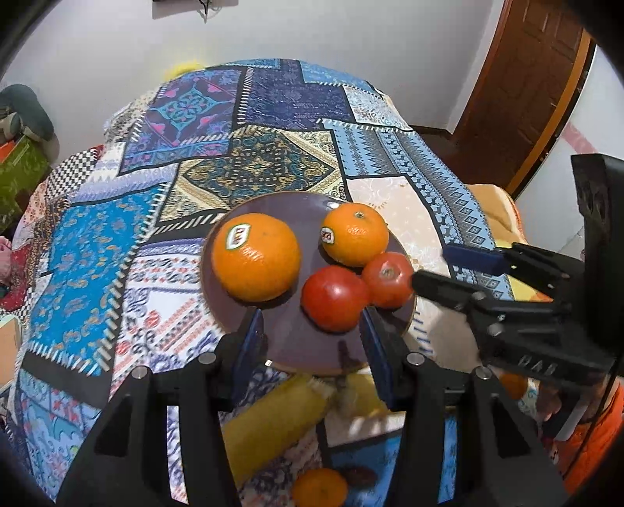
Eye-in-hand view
What's the distance to the dark brown plate @ [296, 351] from the camera position in cm? Round it. Number only.
16
Which is more close to camera, the spot at pixel [309, 91] or the spot at pixel [228, 255]?
spot at pixel [228, 255]
So how much further back is the spot at pixel [247, 62] than the spot at pixel [212, 280], then in cm? Round it. Number only.
26
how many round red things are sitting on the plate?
two
Checking: how far is the yellow fruit @ [273, 422] from my camera right now in cm? Round it. Number only.
11
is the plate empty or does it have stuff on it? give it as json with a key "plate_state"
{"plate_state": "has stuff on it"}
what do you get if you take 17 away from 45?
taking 17 away from 45 leaves 28.
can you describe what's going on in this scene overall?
a dark plate with some fruit sits on a colorful patchwork cloth, with more produce lying in front of it. black robot arms or grippers reach in from the bottom and the right. there's a pale wall and a brown wooden door in the background.
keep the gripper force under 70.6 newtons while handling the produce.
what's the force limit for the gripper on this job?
70.6 newtons
